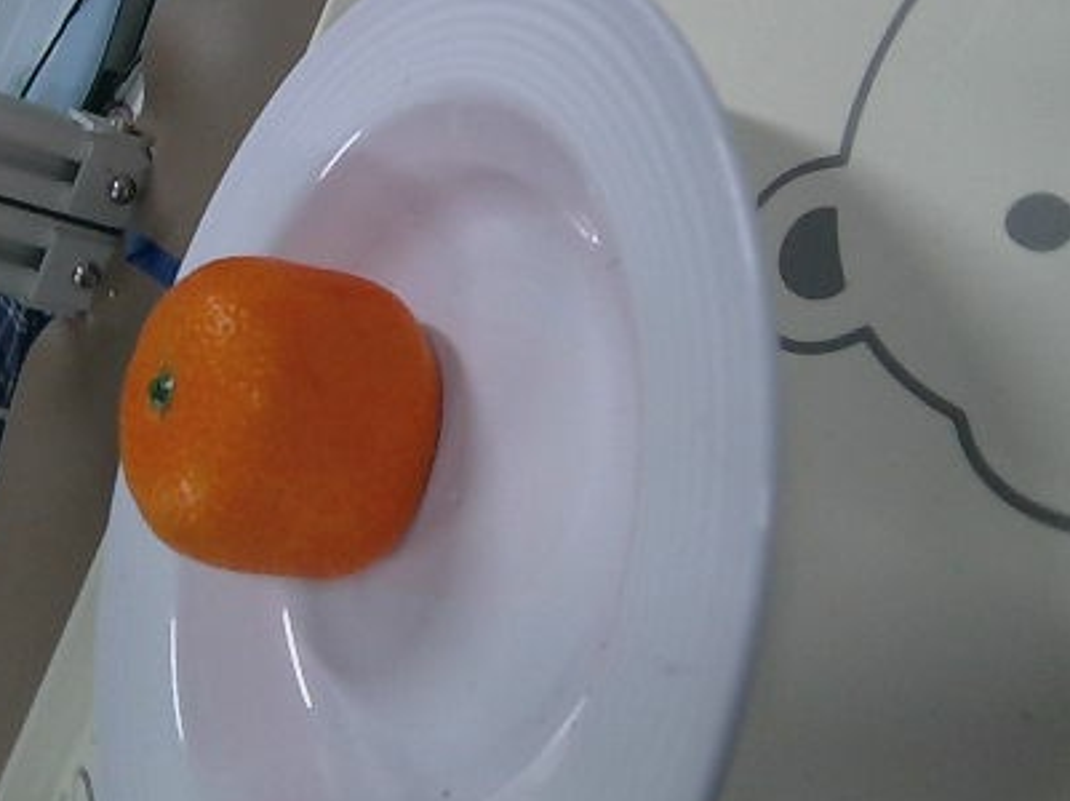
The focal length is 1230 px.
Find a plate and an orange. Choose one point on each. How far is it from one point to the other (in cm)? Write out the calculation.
Plate: pixel (607, 396), depth ~ 21.9 cm
Orange: pixel (284, 412), depth ~ 23.1 cm
Gap across the image ~ 5.9 cm
Depth gap = 23.1 - 21.9 = 1.2 cm
Straight-line distance = sqrt(gap across the image**2 + depth gap**2) = sqrt(5.9**2 + 1.2**2) = 6.0 cm
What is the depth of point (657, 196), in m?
0.173
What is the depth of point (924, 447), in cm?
19.4
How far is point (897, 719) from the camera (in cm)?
18.6
